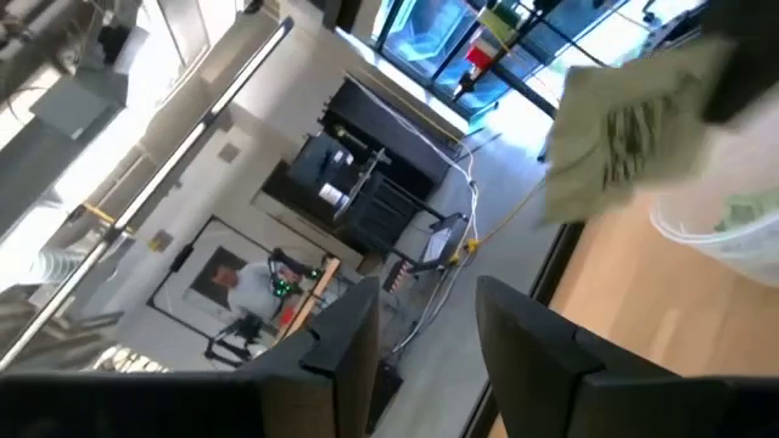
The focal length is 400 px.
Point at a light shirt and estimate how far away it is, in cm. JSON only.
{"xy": [252, 299], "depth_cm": 321.6}
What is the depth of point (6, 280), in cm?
254.0
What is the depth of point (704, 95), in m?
0.09
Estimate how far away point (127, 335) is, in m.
3.37
